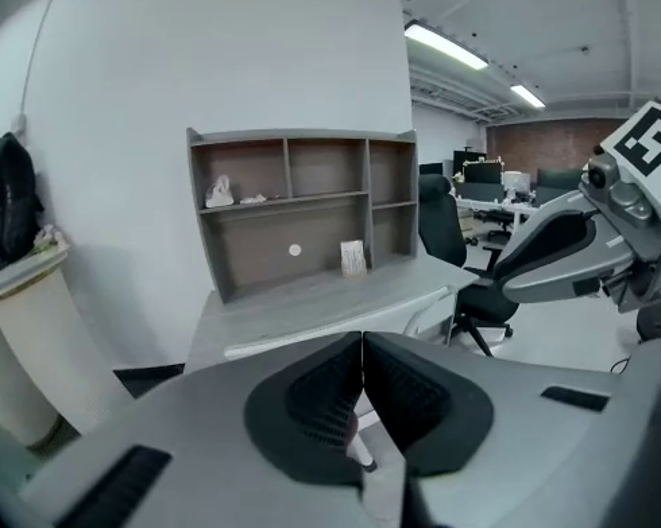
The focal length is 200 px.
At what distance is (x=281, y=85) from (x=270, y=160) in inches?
12.07

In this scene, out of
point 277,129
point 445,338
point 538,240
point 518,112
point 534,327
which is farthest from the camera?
point 518,112

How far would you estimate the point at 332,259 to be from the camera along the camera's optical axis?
0.95 m

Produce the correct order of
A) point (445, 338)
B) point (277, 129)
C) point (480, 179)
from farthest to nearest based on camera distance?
point (480, 179) → point (445, 338) → point (277, 129)

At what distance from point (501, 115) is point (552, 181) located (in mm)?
3847

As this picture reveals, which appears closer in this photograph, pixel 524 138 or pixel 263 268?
pixel 263 268

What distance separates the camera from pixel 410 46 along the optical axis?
5.117 feet

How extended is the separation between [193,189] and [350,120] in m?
0.66

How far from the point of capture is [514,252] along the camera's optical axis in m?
0.13

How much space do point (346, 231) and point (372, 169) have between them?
12.53 inches

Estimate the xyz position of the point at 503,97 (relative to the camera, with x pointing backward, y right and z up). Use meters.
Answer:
(-2.358, 3.496, 3.383)

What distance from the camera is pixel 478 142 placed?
3.54 metres

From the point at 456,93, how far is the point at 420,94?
2.537 feet

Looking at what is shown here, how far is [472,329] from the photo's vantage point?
1134mm

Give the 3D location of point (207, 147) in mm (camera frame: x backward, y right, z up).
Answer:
(-568, -424, 365)

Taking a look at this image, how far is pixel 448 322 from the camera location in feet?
2.61

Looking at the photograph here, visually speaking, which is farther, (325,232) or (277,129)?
(325,232)

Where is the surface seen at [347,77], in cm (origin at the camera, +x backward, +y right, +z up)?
(-65.0, 4.1, 79.3)

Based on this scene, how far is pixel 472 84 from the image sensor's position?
7.141 ft

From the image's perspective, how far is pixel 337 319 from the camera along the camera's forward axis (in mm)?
610

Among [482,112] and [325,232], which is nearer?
[325,232]

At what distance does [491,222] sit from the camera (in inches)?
140.64

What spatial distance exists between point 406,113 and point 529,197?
229.9 cm
